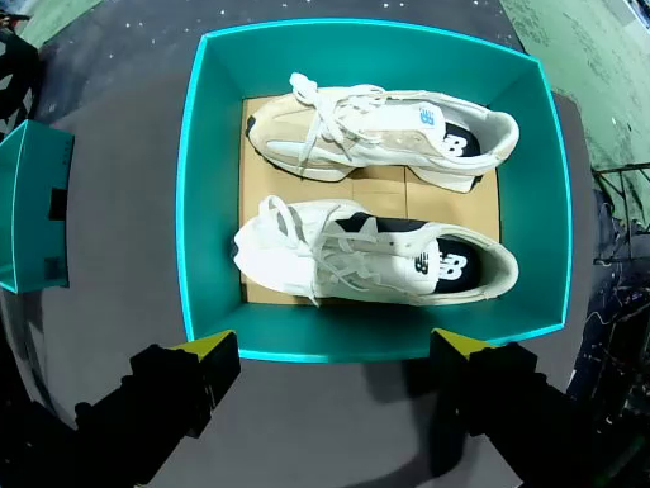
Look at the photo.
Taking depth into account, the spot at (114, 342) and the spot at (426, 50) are sixty-two centimetres apart.
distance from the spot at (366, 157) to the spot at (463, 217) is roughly sixteen centimetres
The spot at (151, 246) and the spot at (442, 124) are forty centimetres apart.
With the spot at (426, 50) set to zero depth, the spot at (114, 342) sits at thirteen centimetres.
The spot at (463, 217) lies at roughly thirty-two centimetres from the camera.
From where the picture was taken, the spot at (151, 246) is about thirty-four centimetres away.
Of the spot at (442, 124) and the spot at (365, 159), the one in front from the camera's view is the spot at (442, 124).
